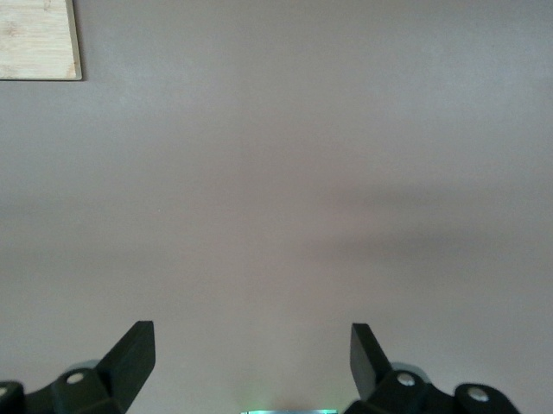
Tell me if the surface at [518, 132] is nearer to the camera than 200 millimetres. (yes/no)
no
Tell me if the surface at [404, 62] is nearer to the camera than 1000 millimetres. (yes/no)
yes
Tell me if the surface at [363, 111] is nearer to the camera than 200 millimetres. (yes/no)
no
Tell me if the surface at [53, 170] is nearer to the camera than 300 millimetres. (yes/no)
no
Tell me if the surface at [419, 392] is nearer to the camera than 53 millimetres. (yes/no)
no
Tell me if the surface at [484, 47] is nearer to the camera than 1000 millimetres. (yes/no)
yes
